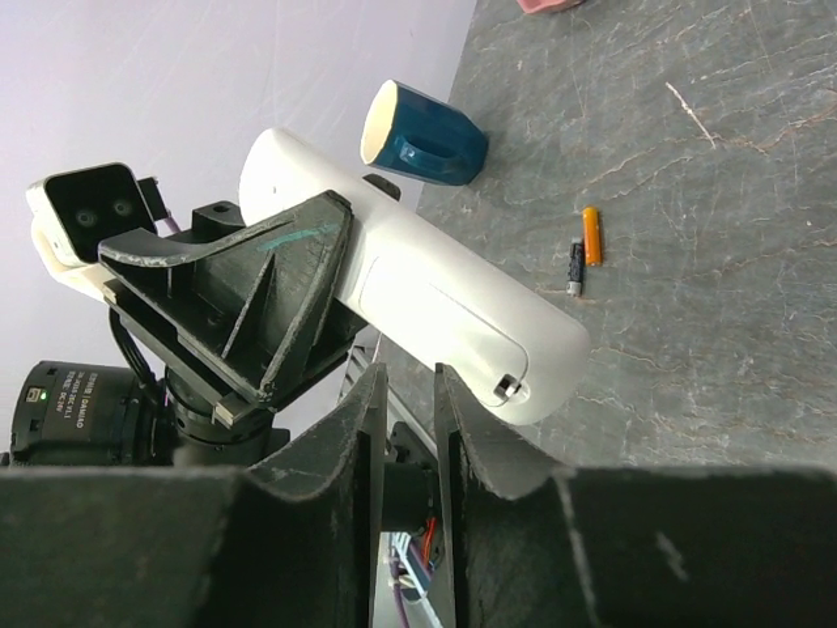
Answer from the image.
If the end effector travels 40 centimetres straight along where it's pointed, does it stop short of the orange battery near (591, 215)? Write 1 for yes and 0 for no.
0
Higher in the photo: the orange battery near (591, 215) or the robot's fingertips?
The orange battery near (591, 215) is higher in the photo.
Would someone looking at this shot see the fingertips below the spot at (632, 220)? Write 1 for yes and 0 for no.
1.
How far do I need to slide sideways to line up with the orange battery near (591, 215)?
It comes to 13 centimetres to the right.
